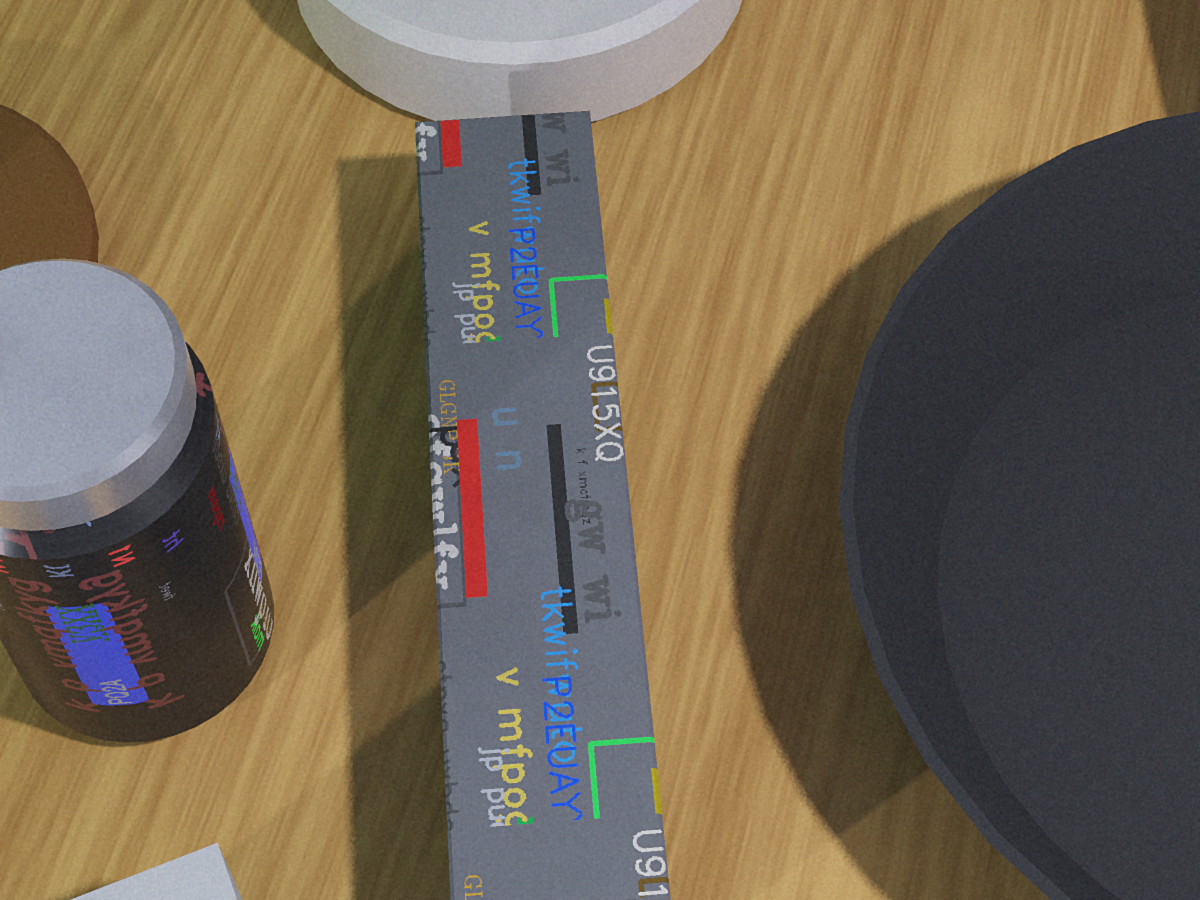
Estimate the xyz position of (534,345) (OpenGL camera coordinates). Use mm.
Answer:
(-15, 25, -495)

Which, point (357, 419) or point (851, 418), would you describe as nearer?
point (851, 418)

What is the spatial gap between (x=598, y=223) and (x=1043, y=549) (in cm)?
13.3

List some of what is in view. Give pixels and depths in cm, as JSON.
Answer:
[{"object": "jar", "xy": [119, 511], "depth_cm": 40.6}]

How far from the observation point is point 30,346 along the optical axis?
1.334ft

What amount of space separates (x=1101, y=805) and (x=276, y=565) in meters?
0.20

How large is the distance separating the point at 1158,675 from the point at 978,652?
4.2 centimetres

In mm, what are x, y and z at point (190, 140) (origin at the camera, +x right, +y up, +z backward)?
(-112, 85, -579)

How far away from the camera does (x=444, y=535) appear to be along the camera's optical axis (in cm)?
46.8

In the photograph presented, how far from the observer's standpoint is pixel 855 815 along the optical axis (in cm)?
47.6

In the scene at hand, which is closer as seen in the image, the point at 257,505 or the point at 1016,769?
the point at 1016,769

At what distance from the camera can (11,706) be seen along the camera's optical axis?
0.49 m

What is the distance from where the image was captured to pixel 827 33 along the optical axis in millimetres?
599

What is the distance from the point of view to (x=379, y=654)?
498mm

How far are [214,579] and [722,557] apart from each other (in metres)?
0.13

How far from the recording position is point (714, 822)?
47.5 cm

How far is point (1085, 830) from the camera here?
1.541 ft

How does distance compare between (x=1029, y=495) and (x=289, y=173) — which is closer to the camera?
(x=1029, y=495)
